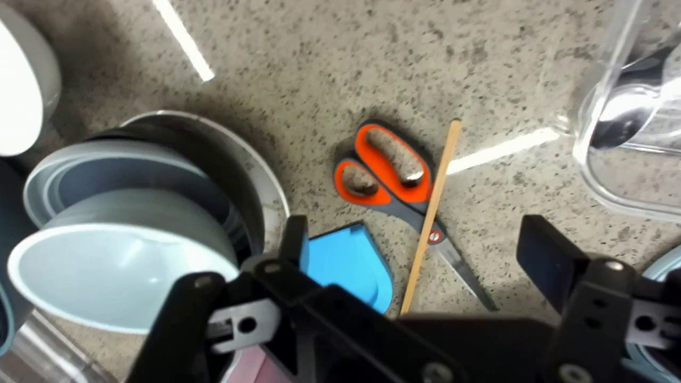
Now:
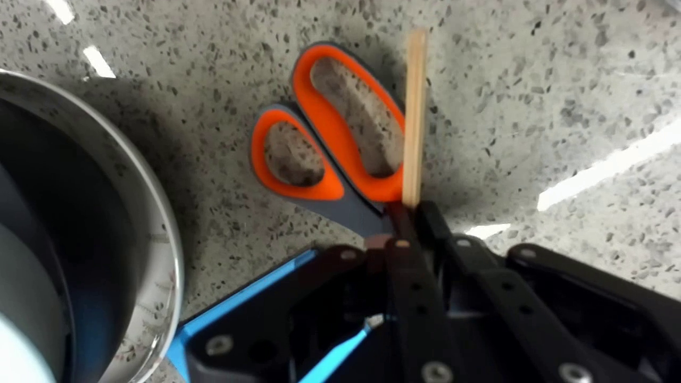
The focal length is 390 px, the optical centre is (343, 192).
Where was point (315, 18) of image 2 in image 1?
[383, 101]
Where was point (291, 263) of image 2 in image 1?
[348, 229]
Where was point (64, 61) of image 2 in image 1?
[215, 95]
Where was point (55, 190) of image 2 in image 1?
[240, 198]
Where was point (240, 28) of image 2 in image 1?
[335, 98]
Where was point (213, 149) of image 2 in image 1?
[308, 161]
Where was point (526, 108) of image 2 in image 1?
[495, 172]
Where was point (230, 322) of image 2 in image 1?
on the gripper
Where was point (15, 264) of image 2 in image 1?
[222, 233]
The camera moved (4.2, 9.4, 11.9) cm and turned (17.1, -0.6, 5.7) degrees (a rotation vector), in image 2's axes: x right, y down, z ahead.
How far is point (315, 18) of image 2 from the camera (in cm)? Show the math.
In image 1: (383, 101)
Lens distortion: small
Corrected for the turn = (383, 101) rotated by (-17.1, 0.6, -5.7) degrees = (383, 215)
Shift in y = 215 - 18 = 197 px
Pixels from centre = 215 - 192 = 23 px
Depth = (focal length × move down - pixels from centre × move ahead) / shift = (390 × 9.4 - 23 × 11.9) / 197 = (3666 - 273.7) / 197 = 3392.3 / 197 = 17.2 cm
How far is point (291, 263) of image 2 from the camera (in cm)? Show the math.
In image 1: (348, 229)
Lens distortion: small
Corrected for the turn = (348, 229) rotated by (-17.1, 0.6, -5.7) degrees = (363, 353)
Shift in y = 353 - 263 = 90 px
Pixels from centre = 353 - 192 = 161 px
Depth = (focal length × move down - pixels from centre × move ahead) / shift = (390 × 9.4 - 161 × 11.9) / 90 = (3666 - 1915.9) / 90 = 1750.1 / 90 = 19.4 cm
